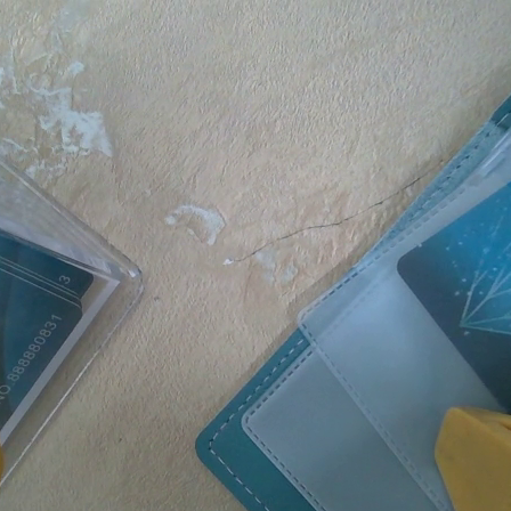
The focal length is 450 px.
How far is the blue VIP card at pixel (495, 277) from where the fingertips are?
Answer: It measures 0.06 metres.
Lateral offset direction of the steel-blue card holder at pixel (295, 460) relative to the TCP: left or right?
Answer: From what I can see, right.
